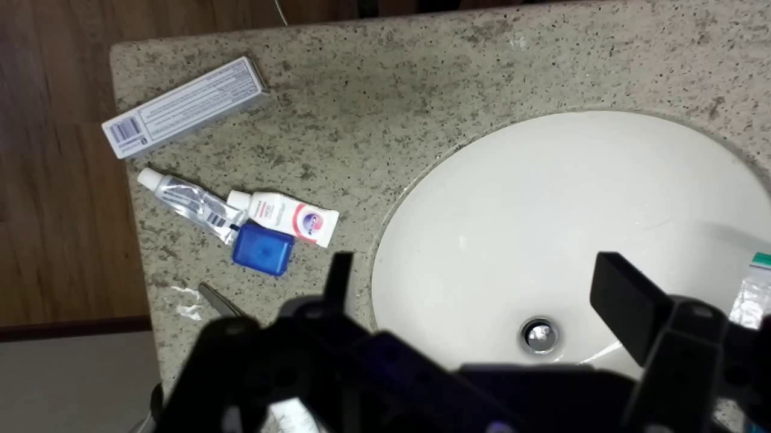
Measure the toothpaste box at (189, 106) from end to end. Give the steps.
Actual size ≈ 14.6 cm
Edge pixels: (109, 142), (259, 76)
Size in the image = √((259 − 109)² + (142 − 76)²) = 164 px
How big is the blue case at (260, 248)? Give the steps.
Actual size ≈ 5.1 cm
Edge pixels: (236, 241), (288, 257)
Size in the image = √((288 − 236)² + (257 − 241)²) = 54 px
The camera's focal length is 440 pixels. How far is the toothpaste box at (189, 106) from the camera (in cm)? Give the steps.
Distance = focal length × actual size / size in the image = 440 × 14.6 / 164 = 39.2 cm
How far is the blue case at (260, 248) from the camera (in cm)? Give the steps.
Distance = focal length × actual size / size in the image = 440 × 5.1 / 54 = 41.6 cm
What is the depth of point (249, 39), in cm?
39.8
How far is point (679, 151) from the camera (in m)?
0.419
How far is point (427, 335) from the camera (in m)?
0.455
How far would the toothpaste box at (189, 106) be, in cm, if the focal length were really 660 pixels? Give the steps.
Distance = focal length × actual size / size in the image = 660 × 14.6 / 164 = 58.8 cm
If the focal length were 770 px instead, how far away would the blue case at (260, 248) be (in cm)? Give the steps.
Distance = focal length × actual size / size in the image = 770 × 5.1 / 54 = 72.7 cm
